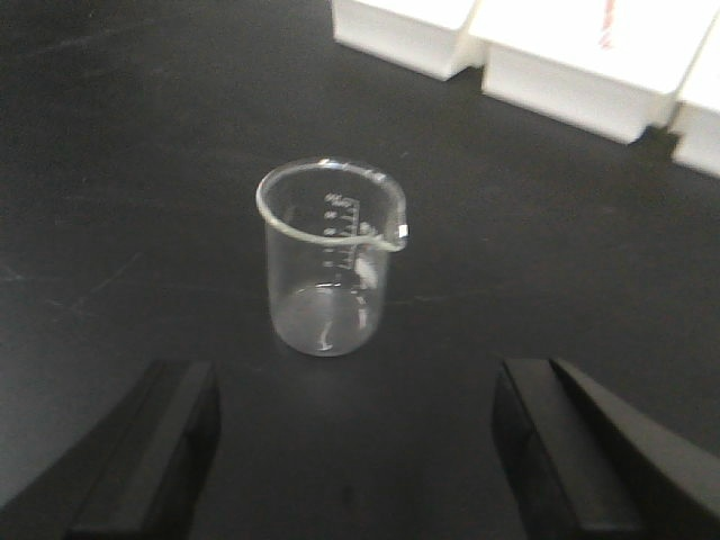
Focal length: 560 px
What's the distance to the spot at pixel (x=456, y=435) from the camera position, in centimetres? Maybe 25.0 cm.
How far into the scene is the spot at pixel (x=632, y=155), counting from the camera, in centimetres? It's roughly 46.2 cm from the lens.
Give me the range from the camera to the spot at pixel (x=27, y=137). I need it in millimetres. About 402 mm from the camera.
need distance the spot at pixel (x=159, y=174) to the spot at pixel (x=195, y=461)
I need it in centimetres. Around 32.3 cm, point to point.
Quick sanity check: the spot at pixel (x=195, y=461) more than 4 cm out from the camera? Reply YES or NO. YES
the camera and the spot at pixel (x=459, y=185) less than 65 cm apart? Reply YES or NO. YES
